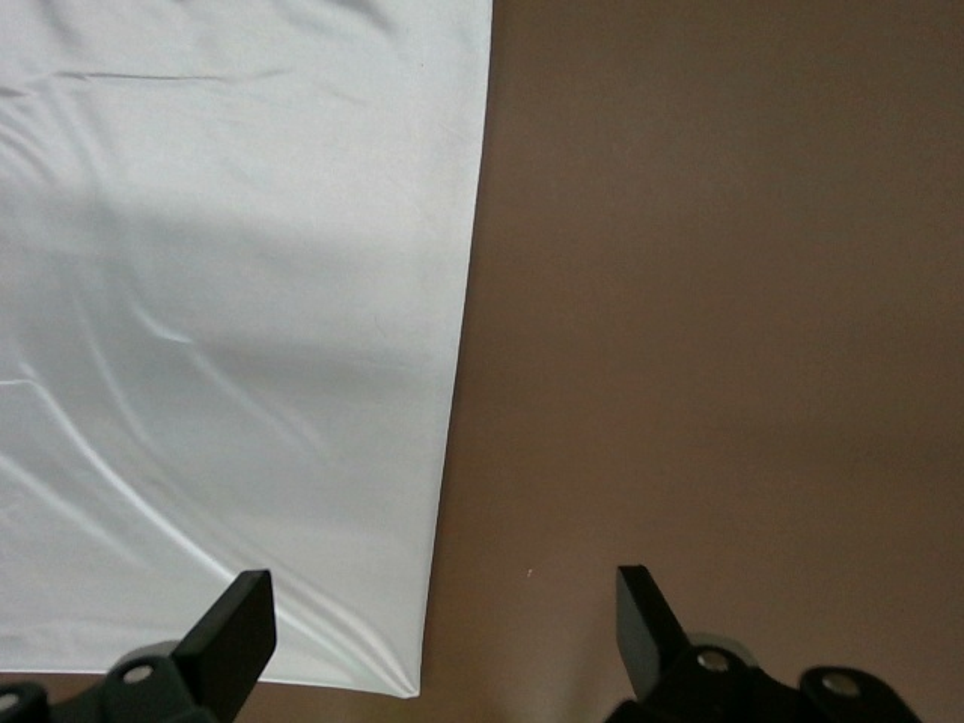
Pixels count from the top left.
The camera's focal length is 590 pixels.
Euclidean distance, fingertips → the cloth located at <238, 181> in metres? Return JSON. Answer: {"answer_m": 0.385}
